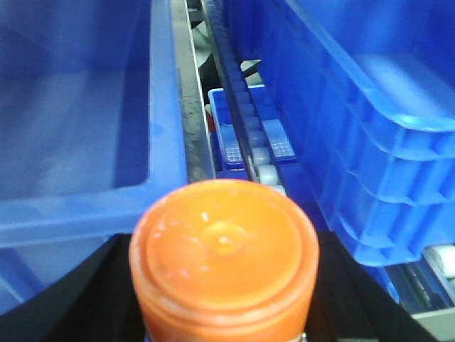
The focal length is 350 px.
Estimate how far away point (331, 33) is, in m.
0.60
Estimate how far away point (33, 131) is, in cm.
48.9
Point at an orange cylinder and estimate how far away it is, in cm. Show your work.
Location: (224, 246)
Endpoints: (129, 260), (318, 260)
Size in pixels = 318 − 129 = 189 px
Real size ≈ 4.5 cm
Distance = focal length × real size ÷ size in pixels = 350 × 4.5 ÷ 189 = 8.3 cm
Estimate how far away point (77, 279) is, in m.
0.08
